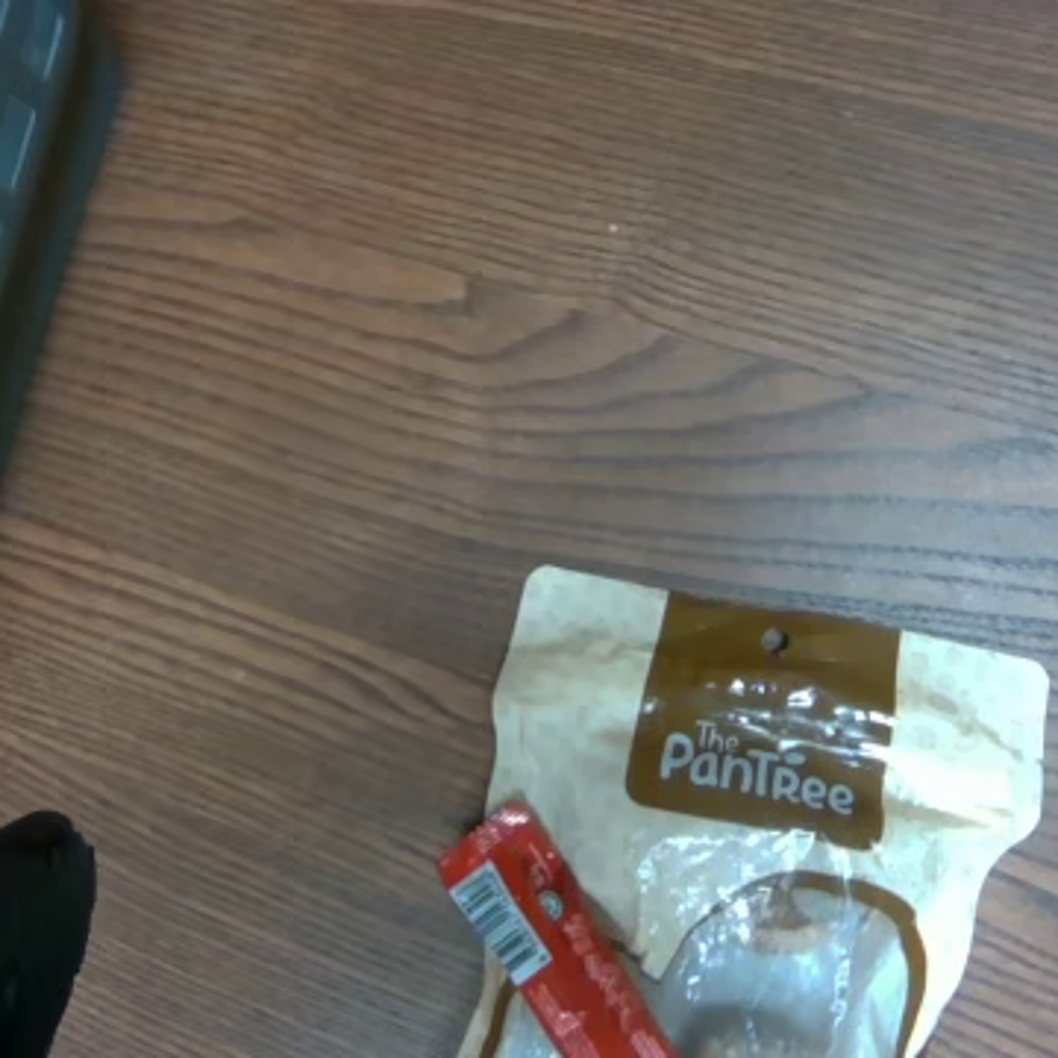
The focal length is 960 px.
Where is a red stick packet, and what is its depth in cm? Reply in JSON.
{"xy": [506, 877], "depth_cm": 27.8}
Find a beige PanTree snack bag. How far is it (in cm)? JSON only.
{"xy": [768, 762], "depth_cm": 27.6}
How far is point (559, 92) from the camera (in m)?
0.316
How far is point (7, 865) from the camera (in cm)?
8.1
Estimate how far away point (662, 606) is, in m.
0.294
